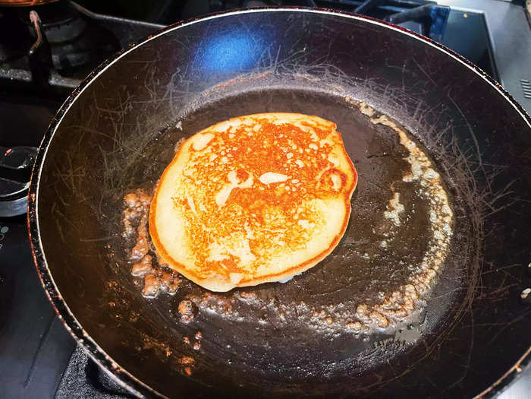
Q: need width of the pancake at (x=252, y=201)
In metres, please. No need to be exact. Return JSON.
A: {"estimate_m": 0.13}
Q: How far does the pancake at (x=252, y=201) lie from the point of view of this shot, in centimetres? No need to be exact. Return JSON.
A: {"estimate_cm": 33}
